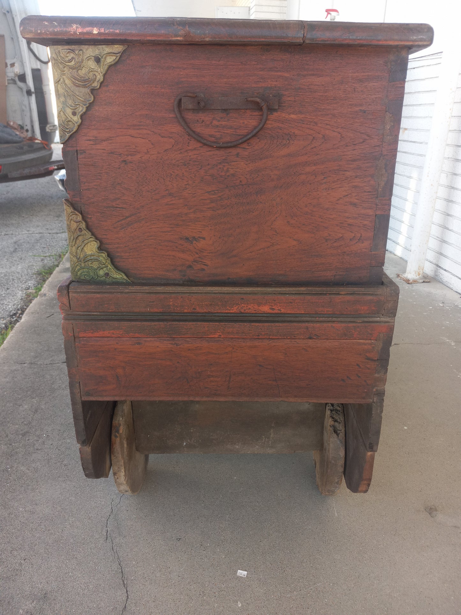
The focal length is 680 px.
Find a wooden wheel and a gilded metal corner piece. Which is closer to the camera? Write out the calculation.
Wooden wheel: pixel (126, 451), depth ≈ 123.4 cm
Gilded metal corner piece: pixel (79, 79), depth ≈ 95.3 cm
Comparison: 95.3 < 123.4
Answer: gilded metal corner piece
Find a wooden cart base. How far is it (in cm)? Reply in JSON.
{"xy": [228, 374], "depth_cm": 106.6}
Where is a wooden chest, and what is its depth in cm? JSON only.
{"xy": [228, 234], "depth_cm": 102.5}
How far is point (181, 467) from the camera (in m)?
1.41
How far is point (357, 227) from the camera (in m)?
1.02
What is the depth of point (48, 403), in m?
1.64
